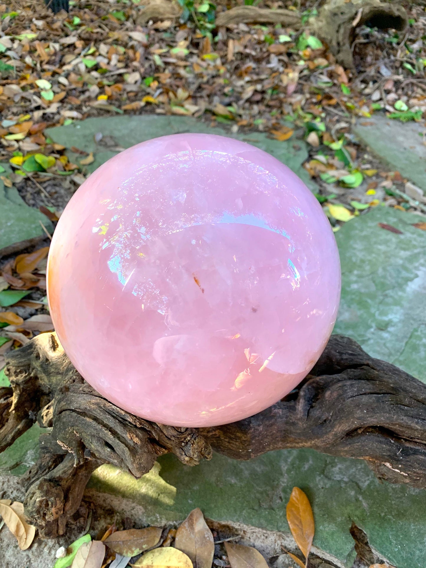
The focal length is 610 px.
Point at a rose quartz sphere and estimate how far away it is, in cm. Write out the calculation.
Position in the image: (193, 279)
Endpoints: (68, 204), (318, 354)
Size in pixels = √((318 − 68)² + (354 − 204)²) = 292 px
Real size ≈ 18.0 cm
Distance = focal length × real size ÷ size in pixels = 610 × 18.0 ÷ 292 = 37.6 cm
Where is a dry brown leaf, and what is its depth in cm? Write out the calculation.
Position in the image: (301, 520)
Endpoints: (295, 487), (307, 562)
Size in pixels = √((307 − 295)² + (562 − 487)²) = 76 px
Real size ≈ 6.1 cm
Distance = focal length × real size ÷ size in pixels = 610 × 6.1 ÷ 76 = 49.0 cm
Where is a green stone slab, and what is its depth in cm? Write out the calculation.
Position in the image: (159, 128)
Endpoints: (46, 131), (305, 149)
Size in pixels = √((305 − 46)² + (149 − 131)²) = 260 px
Real size ≈ 38.3 cm
Distance = focal length × real size ÷ size in pixels = 610 × 38.3 ÷ 260 = 89.9 cm
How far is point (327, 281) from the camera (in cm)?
39.7
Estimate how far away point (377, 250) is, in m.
0.727
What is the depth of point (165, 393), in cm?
37.7
